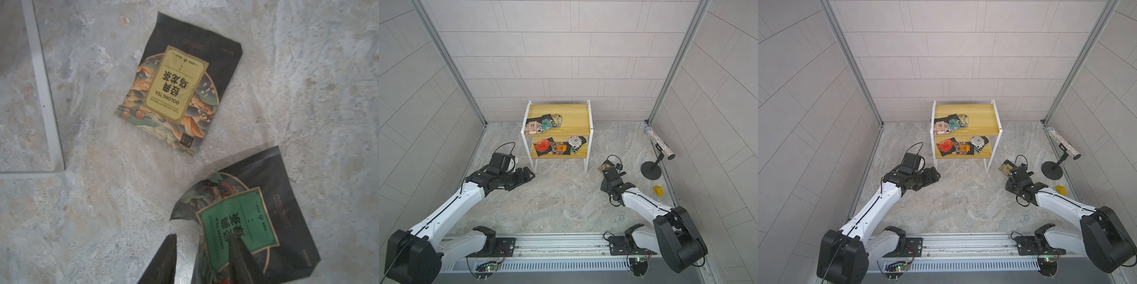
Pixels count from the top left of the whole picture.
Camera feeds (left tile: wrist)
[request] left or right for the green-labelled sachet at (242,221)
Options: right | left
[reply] right
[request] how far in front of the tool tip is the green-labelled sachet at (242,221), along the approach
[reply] 1.5 centimeters
